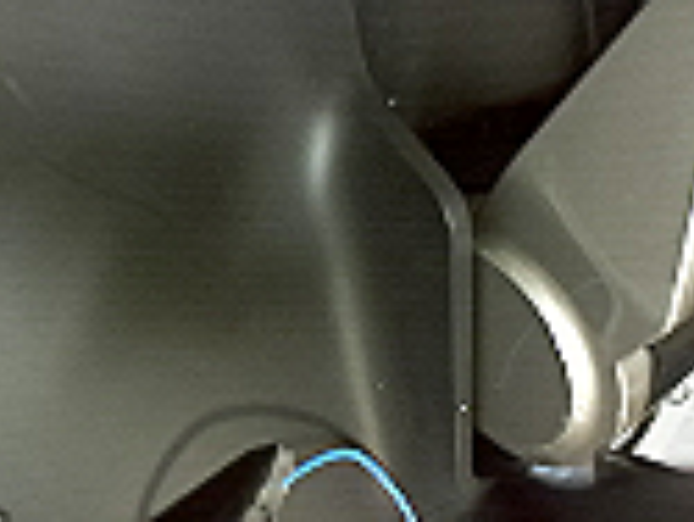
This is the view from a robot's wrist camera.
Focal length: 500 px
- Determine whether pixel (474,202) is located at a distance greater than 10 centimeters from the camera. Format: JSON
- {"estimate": true}
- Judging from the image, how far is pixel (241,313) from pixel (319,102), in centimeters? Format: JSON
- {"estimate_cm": 8.6}
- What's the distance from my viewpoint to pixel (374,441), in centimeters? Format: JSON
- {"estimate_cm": 24.1}
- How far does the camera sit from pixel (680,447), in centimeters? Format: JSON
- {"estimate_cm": 78.1}
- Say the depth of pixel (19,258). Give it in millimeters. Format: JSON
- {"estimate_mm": 146}
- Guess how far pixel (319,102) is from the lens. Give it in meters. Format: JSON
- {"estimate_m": 0.190}
